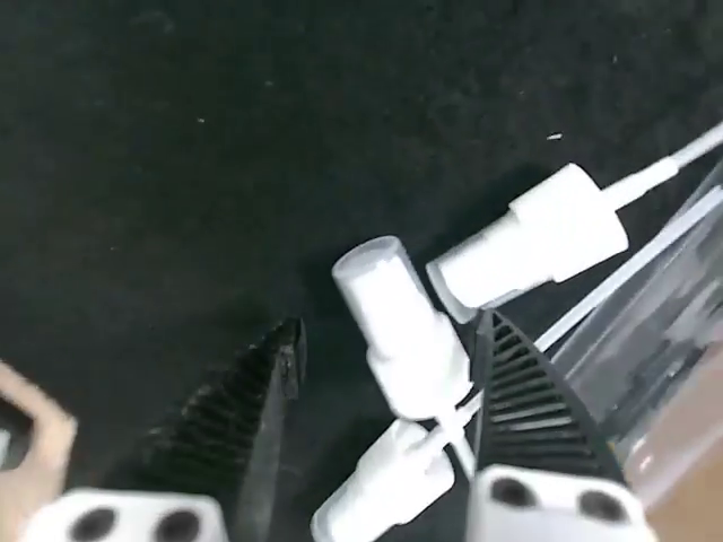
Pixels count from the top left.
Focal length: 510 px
the spot at pixel (619, 411) depth:
14.1 centimeters.
dist the spot at pixel (426, 411) to the spot at pixel (142, 376):
7.1 centimeters.
the spot at pixel (68, 365) ↔ the spot at pixel (272, 307) distance:
5.2 centimeters.
the spot at pixel (142, 376) depth value:
13.0 centimeters.
